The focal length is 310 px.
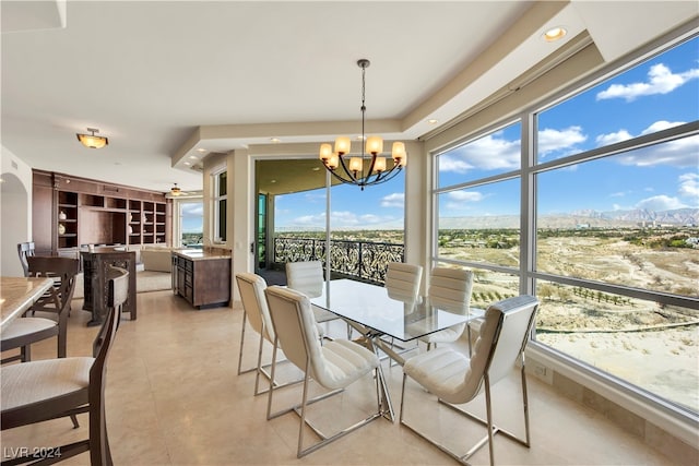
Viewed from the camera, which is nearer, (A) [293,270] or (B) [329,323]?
(A) [293,270]

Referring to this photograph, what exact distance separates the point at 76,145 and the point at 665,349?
7.74 m

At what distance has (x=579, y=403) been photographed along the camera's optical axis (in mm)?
2330

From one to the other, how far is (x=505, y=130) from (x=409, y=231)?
6.00ft

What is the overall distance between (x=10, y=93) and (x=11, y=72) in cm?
63

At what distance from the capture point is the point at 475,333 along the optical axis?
363 centimetres

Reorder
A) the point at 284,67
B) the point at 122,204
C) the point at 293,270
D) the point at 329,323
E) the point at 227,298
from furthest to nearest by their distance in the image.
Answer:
the point at 122,204 → the point at 227,298 → the point at 329,323 → the point at 293,270 → the point at 284,67

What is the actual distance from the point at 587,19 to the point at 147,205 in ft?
41.3

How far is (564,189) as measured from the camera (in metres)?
2.74

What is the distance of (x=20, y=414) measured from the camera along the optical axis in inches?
45.6

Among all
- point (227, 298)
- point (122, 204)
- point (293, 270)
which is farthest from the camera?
point (122, 204)

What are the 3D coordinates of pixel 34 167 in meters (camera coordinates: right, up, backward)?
(-7.12, 1.48, -7.05)

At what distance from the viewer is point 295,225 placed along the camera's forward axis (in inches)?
211

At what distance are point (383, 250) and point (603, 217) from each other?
10.2 feet

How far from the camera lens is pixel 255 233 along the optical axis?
201 inches

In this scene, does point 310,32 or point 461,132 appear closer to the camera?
point 310,32

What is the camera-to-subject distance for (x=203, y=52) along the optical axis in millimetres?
2564

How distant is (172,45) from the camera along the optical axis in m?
2.46

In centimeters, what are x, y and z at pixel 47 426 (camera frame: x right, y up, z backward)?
(-193, -124, -199)

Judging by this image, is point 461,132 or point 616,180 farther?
point 461,132

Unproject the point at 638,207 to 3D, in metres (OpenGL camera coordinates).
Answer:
(2.06, 0.18, -2.22)

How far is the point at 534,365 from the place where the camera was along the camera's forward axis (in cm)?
274

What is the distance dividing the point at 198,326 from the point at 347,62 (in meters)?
3.57
